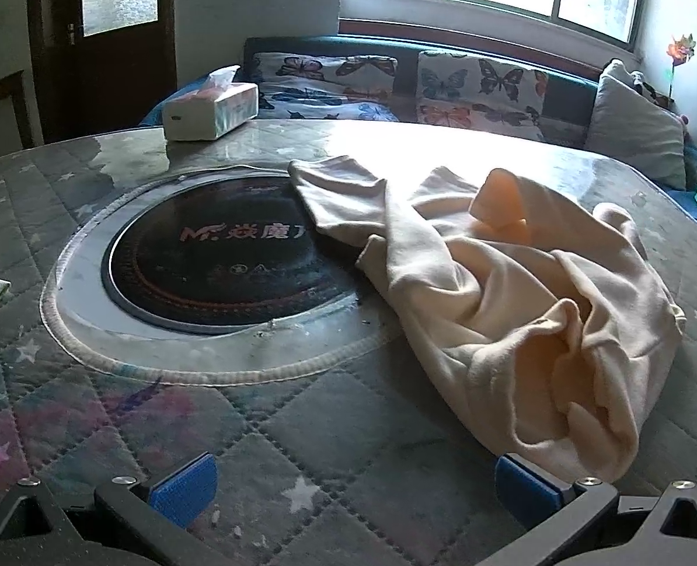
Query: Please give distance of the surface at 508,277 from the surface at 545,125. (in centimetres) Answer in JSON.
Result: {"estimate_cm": 196.8}
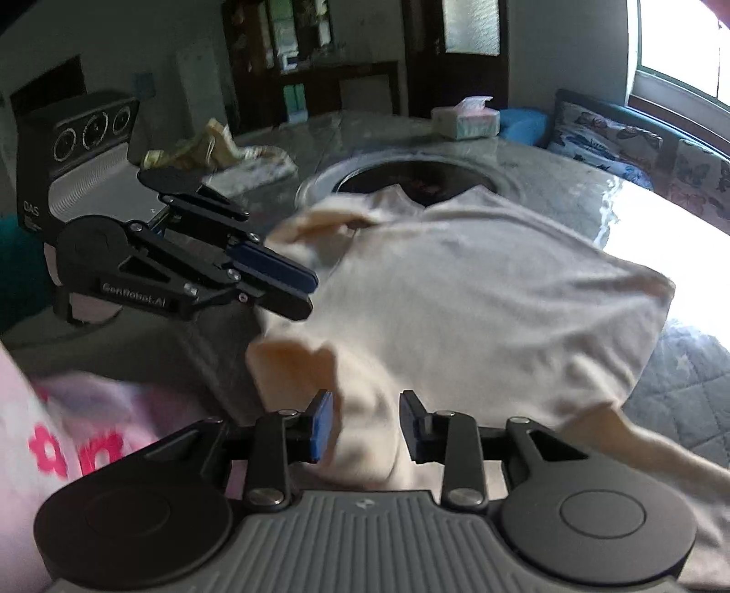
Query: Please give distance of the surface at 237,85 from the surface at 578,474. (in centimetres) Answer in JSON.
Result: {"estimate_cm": 512.6}
